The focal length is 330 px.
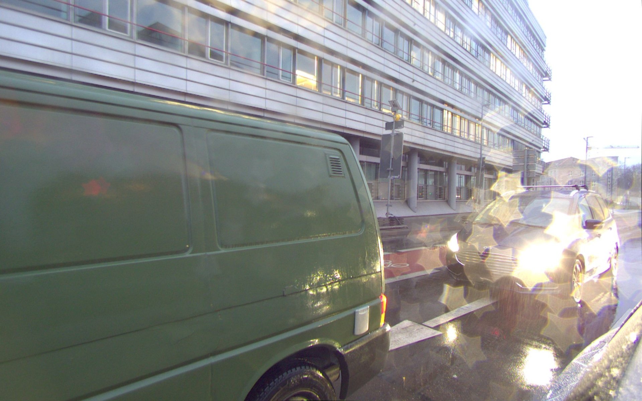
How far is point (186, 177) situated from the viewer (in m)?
1.26

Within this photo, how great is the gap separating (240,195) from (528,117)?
44.7 metres

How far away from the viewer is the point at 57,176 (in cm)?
110

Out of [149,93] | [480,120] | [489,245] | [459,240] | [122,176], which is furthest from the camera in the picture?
[480,120]

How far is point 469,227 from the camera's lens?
5.72 meters

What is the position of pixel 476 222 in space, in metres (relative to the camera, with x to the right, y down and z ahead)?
(2.89, 0.45, 6.01)

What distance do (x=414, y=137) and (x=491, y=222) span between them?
49.3 feet

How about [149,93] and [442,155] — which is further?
[442,155]

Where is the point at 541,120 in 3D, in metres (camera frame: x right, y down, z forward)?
(28.21, -9.15, 41.67)

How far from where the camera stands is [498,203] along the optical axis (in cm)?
720

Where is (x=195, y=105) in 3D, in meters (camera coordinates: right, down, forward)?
(-0.55, -0.40, 1.50)

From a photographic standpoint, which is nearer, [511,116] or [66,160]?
[66,160]

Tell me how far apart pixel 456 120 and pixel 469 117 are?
7.55 ft

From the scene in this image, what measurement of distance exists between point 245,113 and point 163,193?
627mm

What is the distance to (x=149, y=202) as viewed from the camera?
126 centimetres

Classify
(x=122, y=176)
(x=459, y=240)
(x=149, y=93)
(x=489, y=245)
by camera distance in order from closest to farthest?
(x=122, y=176)
(x=149, y=93)
(x=489, y=245)
(x=459, y=240)

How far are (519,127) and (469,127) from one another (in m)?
13.0

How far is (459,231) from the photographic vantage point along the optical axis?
591cm

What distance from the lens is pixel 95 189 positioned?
1044 millimetres

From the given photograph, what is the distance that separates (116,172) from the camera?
1106 millimetres

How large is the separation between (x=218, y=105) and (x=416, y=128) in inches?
785

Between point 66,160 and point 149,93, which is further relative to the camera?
point 149,93

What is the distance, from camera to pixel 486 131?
102ft
